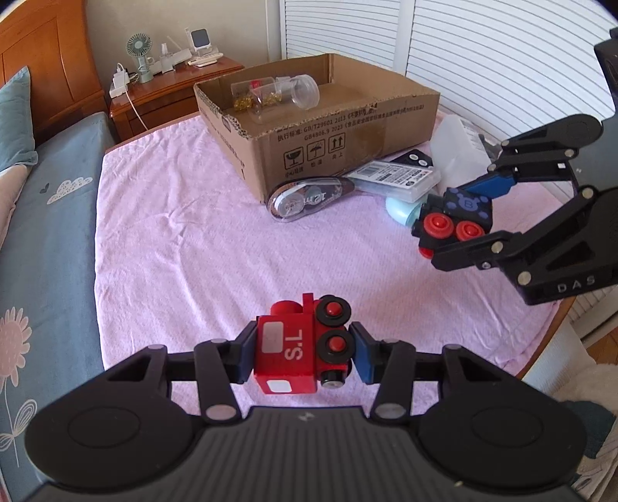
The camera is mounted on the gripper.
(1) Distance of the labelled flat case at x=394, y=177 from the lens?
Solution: 25.2 centimetres
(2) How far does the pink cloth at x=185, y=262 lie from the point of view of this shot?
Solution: 23.5 centimetres
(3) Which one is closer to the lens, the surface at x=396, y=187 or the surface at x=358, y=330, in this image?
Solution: the surface at x=358, y=330
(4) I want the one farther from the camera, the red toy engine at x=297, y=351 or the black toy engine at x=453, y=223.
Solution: the black toy engine
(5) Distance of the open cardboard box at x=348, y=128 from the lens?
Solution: 25.2 centimetres
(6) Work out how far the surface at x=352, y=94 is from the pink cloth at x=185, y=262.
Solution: 37.2 centimetres
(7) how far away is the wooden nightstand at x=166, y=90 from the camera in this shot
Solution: 71.4 centimetres
